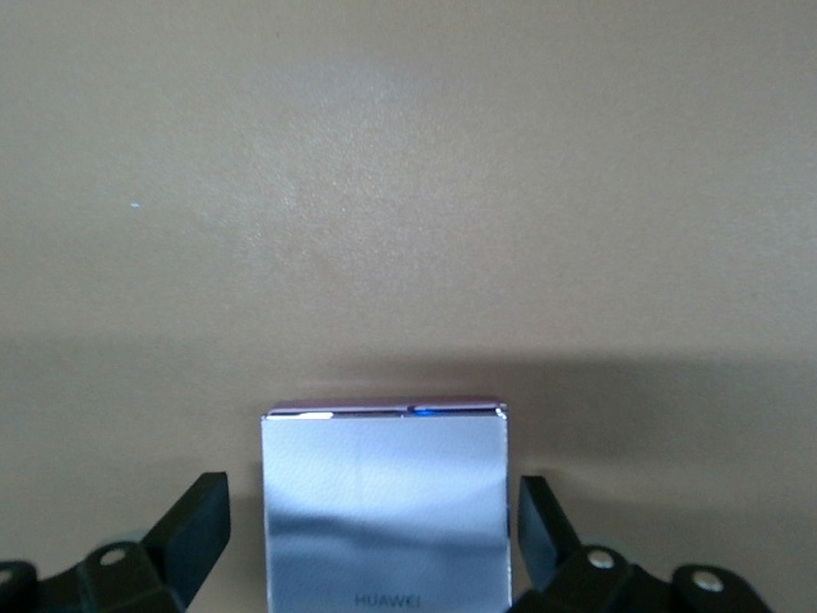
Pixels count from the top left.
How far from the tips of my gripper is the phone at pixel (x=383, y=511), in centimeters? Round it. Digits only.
1

